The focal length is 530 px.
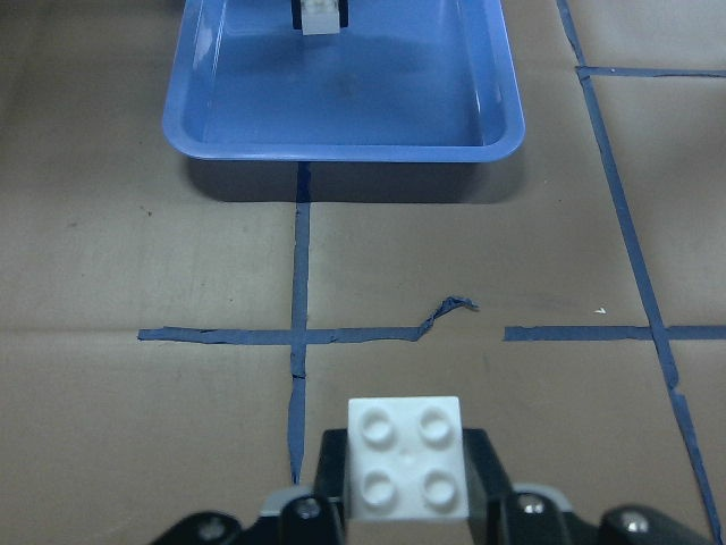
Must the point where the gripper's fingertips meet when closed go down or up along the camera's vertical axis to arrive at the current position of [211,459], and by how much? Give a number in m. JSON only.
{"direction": "down", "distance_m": 0.051}

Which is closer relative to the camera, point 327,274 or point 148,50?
point 327,274

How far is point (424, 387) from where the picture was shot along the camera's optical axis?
33.0 centimetres

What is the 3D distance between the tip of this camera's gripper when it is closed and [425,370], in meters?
0.177

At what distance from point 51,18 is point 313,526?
532 mm

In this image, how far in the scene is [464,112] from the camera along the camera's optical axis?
432 mm

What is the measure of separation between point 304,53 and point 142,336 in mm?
274

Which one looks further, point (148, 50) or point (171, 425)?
point (148, 50)

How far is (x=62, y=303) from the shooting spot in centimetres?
34.7

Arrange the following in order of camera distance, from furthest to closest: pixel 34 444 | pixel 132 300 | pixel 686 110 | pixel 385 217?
pixel 686 110
pixel 385 217
pixel 132 300
pixel 34 444

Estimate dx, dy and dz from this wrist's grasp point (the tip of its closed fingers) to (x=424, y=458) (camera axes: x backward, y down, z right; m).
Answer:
(0.015, -0.007, 0.005)

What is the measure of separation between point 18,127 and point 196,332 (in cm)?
23.5

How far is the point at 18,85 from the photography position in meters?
0.433

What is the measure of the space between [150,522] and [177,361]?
92 millimetres

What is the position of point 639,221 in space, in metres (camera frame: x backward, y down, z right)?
(-0.391, -0.038, 0.203)

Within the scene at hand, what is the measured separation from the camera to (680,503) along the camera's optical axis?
11.98 inches

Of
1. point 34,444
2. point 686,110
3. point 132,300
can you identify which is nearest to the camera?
point 34,444

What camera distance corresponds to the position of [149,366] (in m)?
0.330

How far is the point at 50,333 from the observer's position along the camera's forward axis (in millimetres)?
338

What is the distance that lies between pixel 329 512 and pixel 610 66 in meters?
0.478

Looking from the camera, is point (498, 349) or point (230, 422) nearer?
point (230, 422)

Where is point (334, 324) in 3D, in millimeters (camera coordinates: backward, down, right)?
(-347, 34, -21)

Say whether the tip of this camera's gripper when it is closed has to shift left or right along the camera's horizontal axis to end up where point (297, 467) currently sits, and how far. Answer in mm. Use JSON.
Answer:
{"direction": "left", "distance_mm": 51}

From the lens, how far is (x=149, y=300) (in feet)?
1.148

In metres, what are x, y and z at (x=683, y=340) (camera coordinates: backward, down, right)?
(-0.350, 0.045, 0.212)

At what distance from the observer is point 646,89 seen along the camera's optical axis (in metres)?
0.454

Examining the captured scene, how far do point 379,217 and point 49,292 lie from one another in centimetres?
23.0
